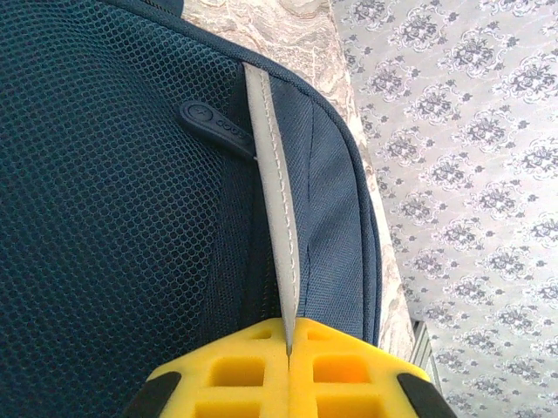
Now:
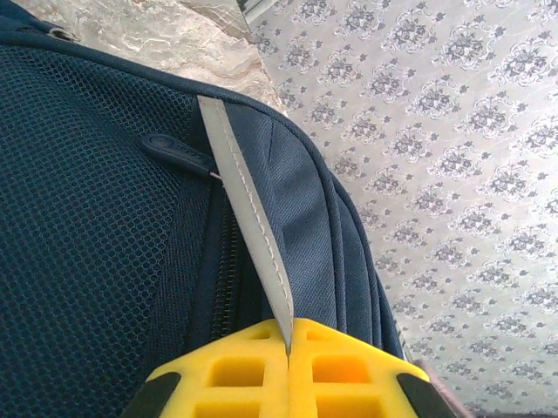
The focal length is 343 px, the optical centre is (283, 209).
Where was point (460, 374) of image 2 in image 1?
[489, 393]
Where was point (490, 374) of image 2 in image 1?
[525, 398]
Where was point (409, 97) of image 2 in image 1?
[502, 72]
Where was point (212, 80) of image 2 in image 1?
[279, 14]
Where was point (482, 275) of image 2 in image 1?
[543, 291]
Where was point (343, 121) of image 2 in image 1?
[410, 94]
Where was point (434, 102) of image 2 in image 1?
[534, 81]
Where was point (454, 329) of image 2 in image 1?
[494, 345]
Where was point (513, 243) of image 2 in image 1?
out of view
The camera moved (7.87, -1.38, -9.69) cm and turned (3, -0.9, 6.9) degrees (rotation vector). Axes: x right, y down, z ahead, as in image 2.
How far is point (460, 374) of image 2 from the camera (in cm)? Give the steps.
Match in image 1: (489, 393)
Lens distortion: small
Corrected for the turn = (489, 393) rotated by (-3, 0.9, -6.9) degrees = (525, 391)
Parallax in x = 525 − 460 = 65 px
Pixels from centre = 525 − 283 = 242 px
Depth = (focal length × move right − pixels from centre × move ahead) ÷ parallax = (343 × 7.87 − 242 × (-9.69)) ÷ 65 = (2699.41 − (-2344.98)) ÷ 65 = 5044.39 ÷ 65 = 77.6 cm
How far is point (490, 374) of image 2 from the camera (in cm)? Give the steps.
Match in image 1: (525, 398)
Lens distortion: small
Corrected for the turn = (525, 398) rotated by (-3, 0.9, -6.9) degrees = (563, 392)
Parallax in x = 563 − 490 = 73 px
Pixels from centre = 563 − 283 = 280 px
Depth = (focal length × move right − pixels from centre × move ahead) ÷ parallax = (343 × 7.87 − 280 × (-9.69)) ÷ 73 = (2699.41 − (-2713.2)) ÷ 73 = 5412.61 ÷ 73 = 74.1 cm
